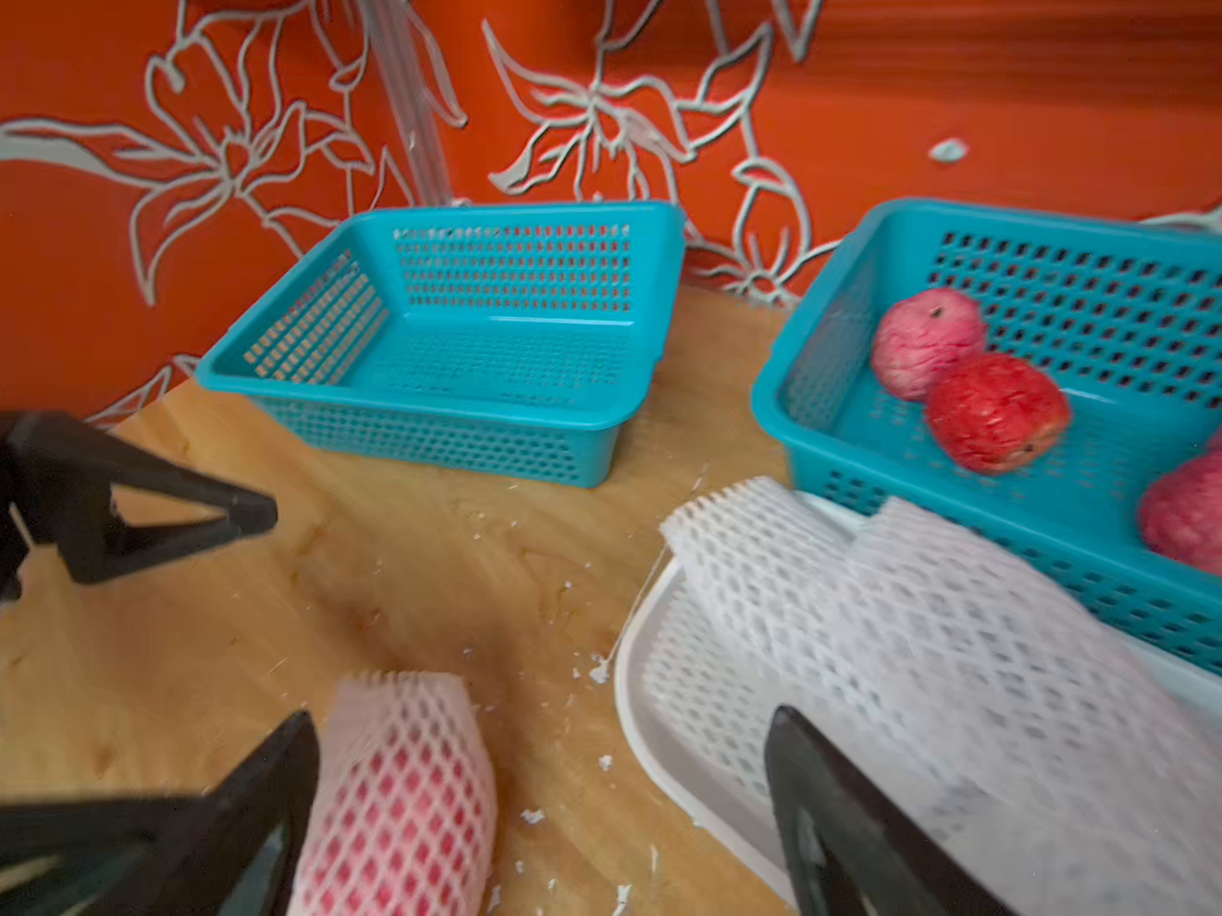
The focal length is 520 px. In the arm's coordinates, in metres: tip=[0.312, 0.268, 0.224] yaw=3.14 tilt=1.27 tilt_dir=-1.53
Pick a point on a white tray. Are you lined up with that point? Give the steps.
White tray: at (629, 710)
Where the gripper would land if lowered straight down: (615, 905)
Offset right in the picture ≈ 0.015 m
Offset up in the picture ≈ 0.055 m
Picture right, in the arm's axes = (cos(yaw), sin(yaw)) = (cos(3.14), sin(3.14)) = (-1.000, 0.002)
Picture up, in the arm's axes = (-sin(yaw), cos(yaw)) = (-0.002, -1.000)
Move = offset right · picture right + offset up · picture up = 0.015 · (-1.000, 0.002) + 0.055 · (-0.002, -1.000) = (-0.015, -0.055) m
New position = tip + move = (0.312, 0.268) + (-0.015, -0.055) = (0.297, 0.213) m
Distance to move = √((-0.015)² + (-0.055)²) = 0.057 m
Lined up (within 0.02 m)? 0.057 ≥ 0.02, so no
